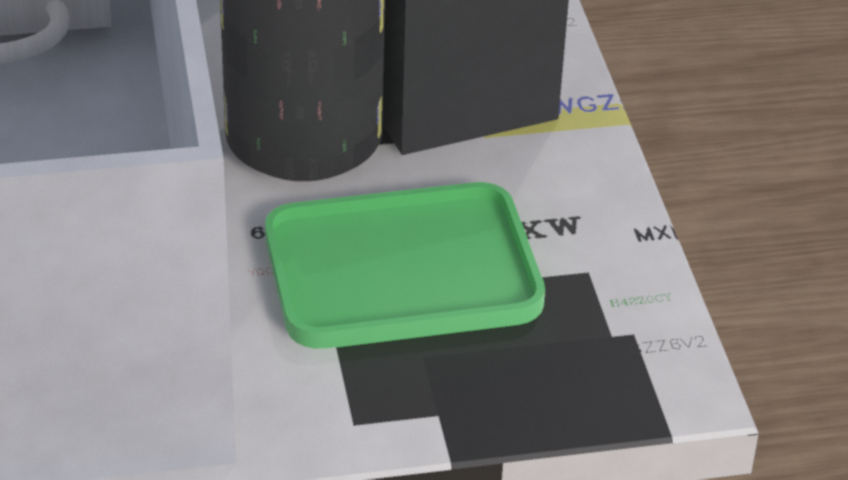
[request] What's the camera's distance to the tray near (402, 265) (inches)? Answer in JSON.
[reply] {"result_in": 41.0}
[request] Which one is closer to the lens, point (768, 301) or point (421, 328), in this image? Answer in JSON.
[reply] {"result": "point (421, 328)"}
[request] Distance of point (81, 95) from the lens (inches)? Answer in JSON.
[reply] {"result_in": 44.7}
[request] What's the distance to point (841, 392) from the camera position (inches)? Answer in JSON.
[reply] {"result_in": 87.9}
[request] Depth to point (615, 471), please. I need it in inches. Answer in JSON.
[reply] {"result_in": 38.2}
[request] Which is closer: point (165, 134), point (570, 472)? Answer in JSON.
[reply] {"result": "point (570, 472)"}
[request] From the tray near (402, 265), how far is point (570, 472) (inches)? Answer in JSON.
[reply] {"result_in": 5.5}
